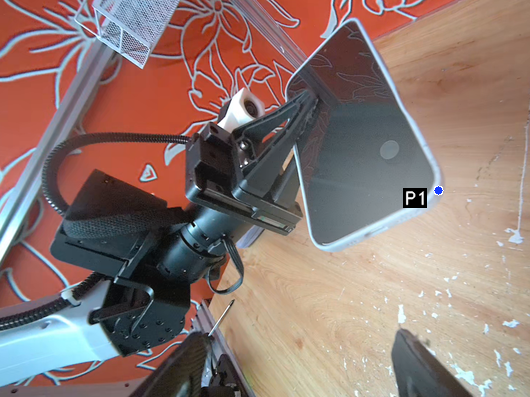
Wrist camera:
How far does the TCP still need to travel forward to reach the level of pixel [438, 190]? 3.2 centimeters
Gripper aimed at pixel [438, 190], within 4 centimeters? No
